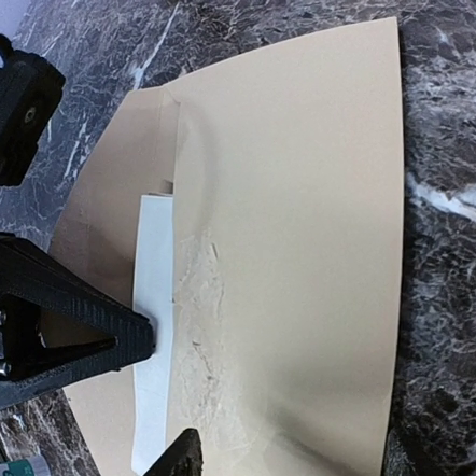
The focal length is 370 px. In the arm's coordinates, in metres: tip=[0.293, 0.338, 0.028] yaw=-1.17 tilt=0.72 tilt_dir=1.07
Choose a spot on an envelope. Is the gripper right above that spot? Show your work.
Envelope: at (276, 140)
Spot straight below the gripper: (313, 432)
Offset right in the image ≈ -0.013 m
Offset up in the image ≈ 0.093 m
Image right, in the arm's axes = (cos(yaw), sin(yaw)) = (cos(-1.17), sin(-1.17)) = (0.390, -0.921)
Image up, in the arm's axes = (-sin(yaw), cos(yaw)) = (0.921, 0.390)
Move = offset right × image right + offset up × image up = -0.013 × (0.390, -0.921) + 0.093 × (0.921, 0.390) = (0.081, 0.048) m
Goal = tip + move = (0.293, 0.338) + (0.081, 0.048) = (0.374, 0.386) m
Distance to move = √(0.081² + 0.048²) = 0.094 m
Lined up (within 0.02 m)? 0.094 ≥ 0.02, so no
